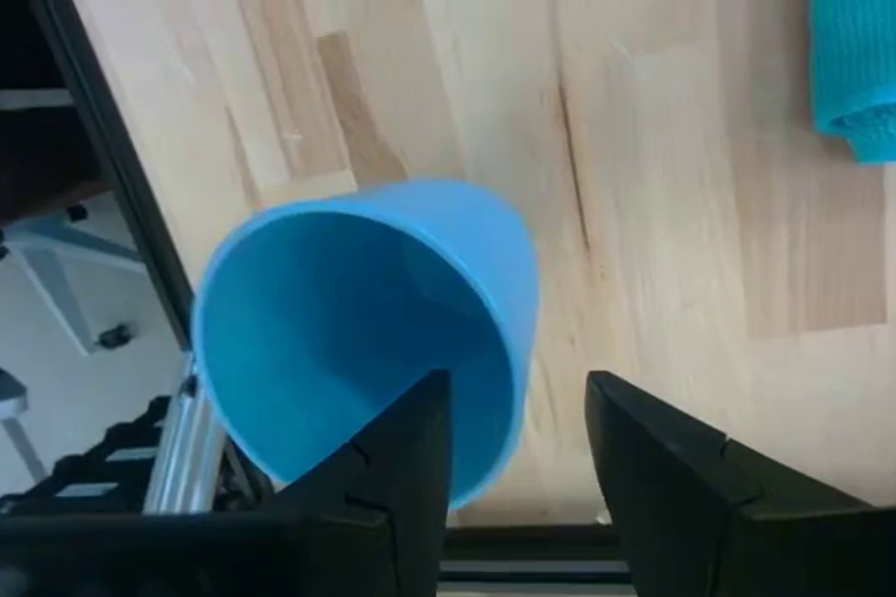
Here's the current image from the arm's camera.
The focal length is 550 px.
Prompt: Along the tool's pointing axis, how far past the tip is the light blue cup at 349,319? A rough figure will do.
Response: 2 inches

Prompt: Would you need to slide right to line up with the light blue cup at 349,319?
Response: no

